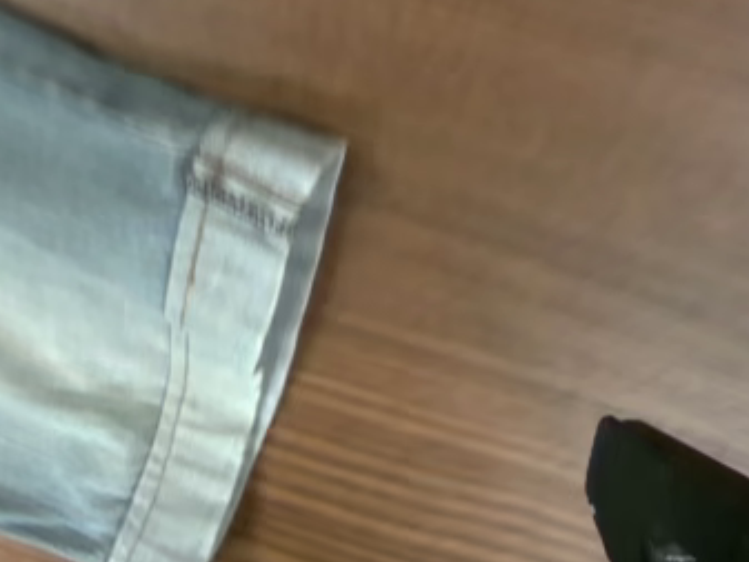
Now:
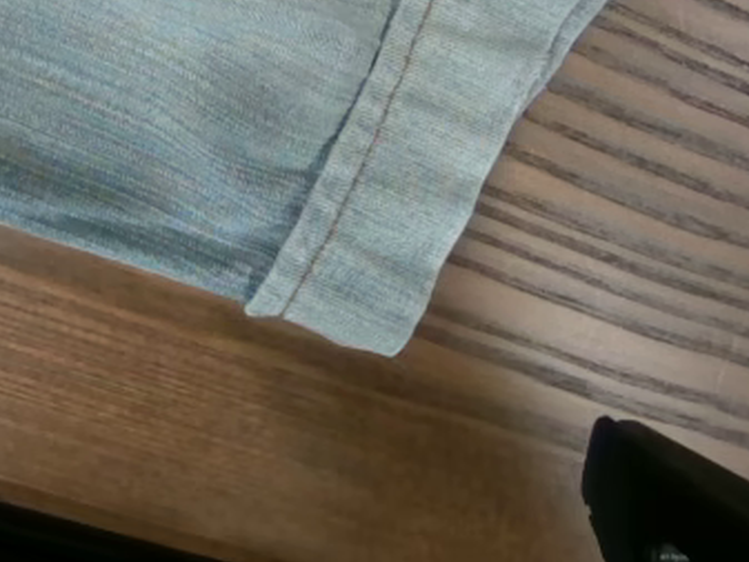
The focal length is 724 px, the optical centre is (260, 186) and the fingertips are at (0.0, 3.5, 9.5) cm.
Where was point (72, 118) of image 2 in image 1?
[11, 467]
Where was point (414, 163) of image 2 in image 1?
[182, 497]
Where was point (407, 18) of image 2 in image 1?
[167, 419]
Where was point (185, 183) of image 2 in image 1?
[69, 502]
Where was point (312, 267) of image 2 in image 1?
[130, 557]
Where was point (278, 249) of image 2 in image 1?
[113, 545]
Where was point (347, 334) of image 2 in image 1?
out of view
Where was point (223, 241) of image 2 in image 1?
[91, 535]
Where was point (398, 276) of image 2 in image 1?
out of view
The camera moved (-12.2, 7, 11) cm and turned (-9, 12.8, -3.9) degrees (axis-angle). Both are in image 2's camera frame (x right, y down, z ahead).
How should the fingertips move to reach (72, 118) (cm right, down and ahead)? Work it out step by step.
Match in image 1: (11, 467)
Lens distortion: small
Without the rotation = (11, 467) rotated by (9, -12.8, 3.9) degrees = (-188, 342)
Parallax in x = -188 − 72 = -260 px
Pixels from centre = -188 − 260 = -448 px
Depth = (focal length × move right − pixels from centre × move ahead) / parallax = (724 × (-12.2) − (-448) × 11) / (-260) = (-8832.8 − (-4928)) / (-260) = -3904.8 / (-260) = 15.0 cm
Right of the camera = (x − centre x) × depth / focal length = (72 − 260) × 15.0 / 724 = -3.9 cm
Down from the camera = (y − centre y) × depth / focal length = (118 − 186) × 15.0 / 724 = -1.4 cm
Offset = (right, down, depth) − fingertips = (-3.9, -1.4, 15.0) − (0.0, 3.5, 9.5) = (-3.9, -4.9, 5.5) cm
Between the fingers? no
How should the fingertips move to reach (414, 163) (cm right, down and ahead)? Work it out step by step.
Match in image 1: (182, 497)
Lens distortion: small
Without the rotation = (182, 497) rotated by (9, -12.8, 3.9) degrees = (3, 371)
Parallax in x = 3 − 414 = -411 px
Pixels from centre = 3 − 260 = -257 px
Depth = (focal length × move right − pixels from centre × move ahead) / parallax = (724 × (-12.2) − (-257) × 11) / (-411) = (-8832.8 − (-2827)) / (-411) = -6005.8 / (-411) = 14.6 cm
Right of the camera = (x − centre x) × depth / focal length = (414 − 260) × 14.6 / 724 = 3.1 cm
Down from the camera = (y − centre y) × depth / focal length = (163 − 186) × 14.6 / 724 = -0.5 cm
Offset = (right, down, depth) − fingertips = (3.1, -0.5, 14.6) − (0.0, 3.5, 9.5) = (3.1, -4.0, 5.1) cm
Between the fingers? no
